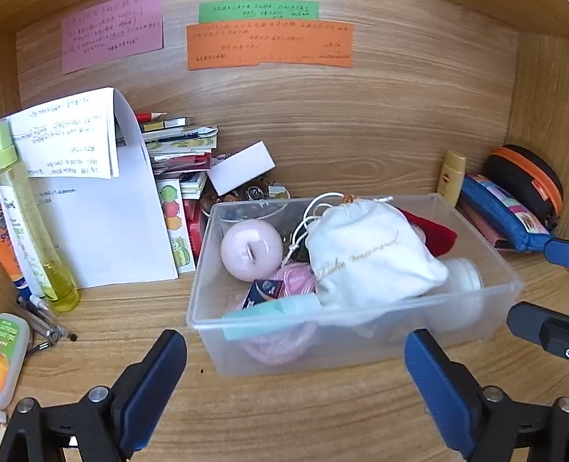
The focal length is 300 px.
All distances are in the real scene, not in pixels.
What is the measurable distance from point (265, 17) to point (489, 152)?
435 mm

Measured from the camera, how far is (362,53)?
1.096ft

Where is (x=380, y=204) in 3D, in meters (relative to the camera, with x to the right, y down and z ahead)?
(0.077, -0.022, 0.227)

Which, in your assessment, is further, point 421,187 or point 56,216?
point 421,187

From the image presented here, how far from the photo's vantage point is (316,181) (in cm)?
42.1

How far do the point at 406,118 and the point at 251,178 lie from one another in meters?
0.251

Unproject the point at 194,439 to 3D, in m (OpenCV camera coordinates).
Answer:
(-0.066, 0.146, 0.163)

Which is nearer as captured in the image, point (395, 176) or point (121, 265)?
point (121, 265)

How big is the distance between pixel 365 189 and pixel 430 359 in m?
0.380

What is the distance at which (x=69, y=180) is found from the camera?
238 millimetres

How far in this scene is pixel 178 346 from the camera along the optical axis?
0.101 meters

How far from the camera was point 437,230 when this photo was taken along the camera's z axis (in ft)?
0.812

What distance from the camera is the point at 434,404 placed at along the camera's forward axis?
0.075 metres

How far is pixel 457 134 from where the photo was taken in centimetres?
41.1

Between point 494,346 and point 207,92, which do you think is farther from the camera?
point 207,92

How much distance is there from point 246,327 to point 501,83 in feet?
1.789

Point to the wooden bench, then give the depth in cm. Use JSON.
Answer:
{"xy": [296, 460], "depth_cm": 15.2}

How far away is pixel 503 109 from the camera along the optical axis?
388 millimetres
